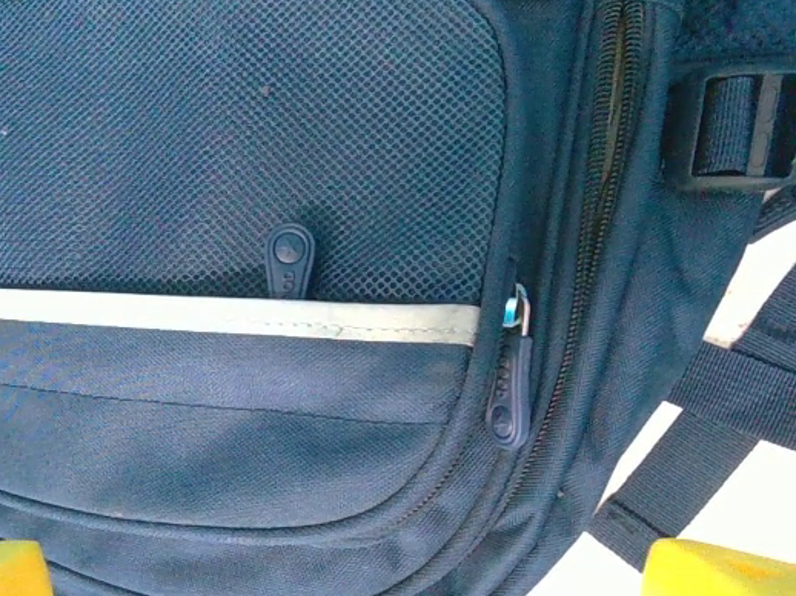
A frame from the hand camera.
my fingertips and the zip slider at column 507, row 410, less than 14 centimeters apart? Write 1 for yes and 0 for no.
1

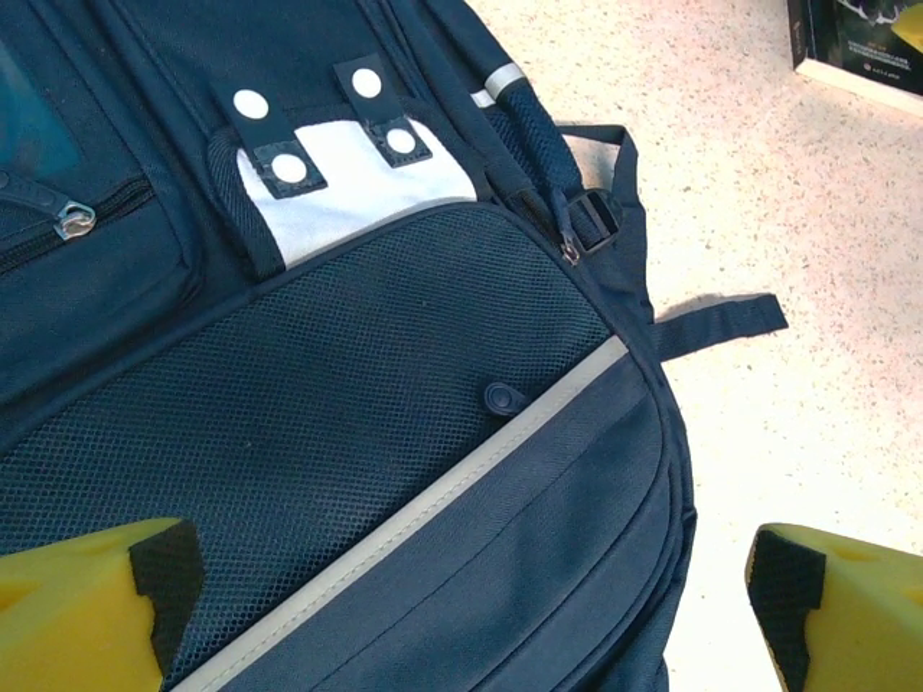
my fingertips and the strap at column 690, row 332, less than 60 centimeters apart? Write 1 for yes and 0 for no.
1

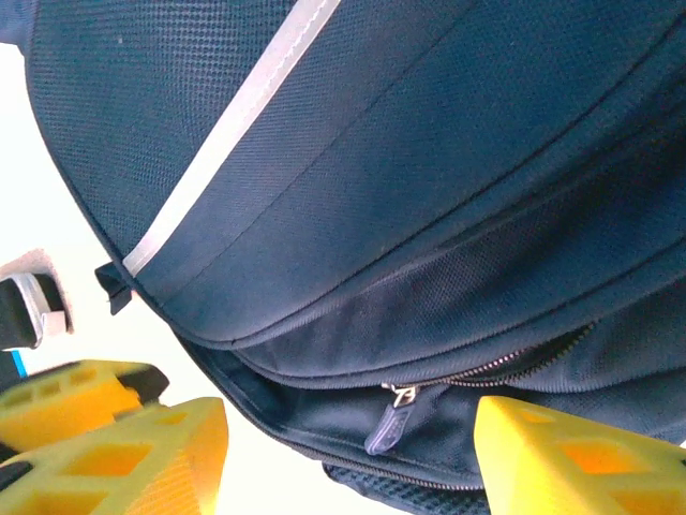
my fingertips and the zip slider at column 387, row 435, less than 15 centimeters apart? Write 1 for yes and 0 for no.
1

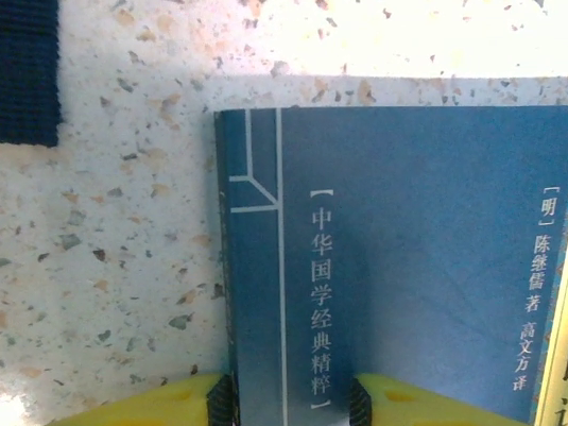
my fingertips and the book at column 432, row 248, less than 2 centimeters apart? Write 1 for yes and 0 for no.
0

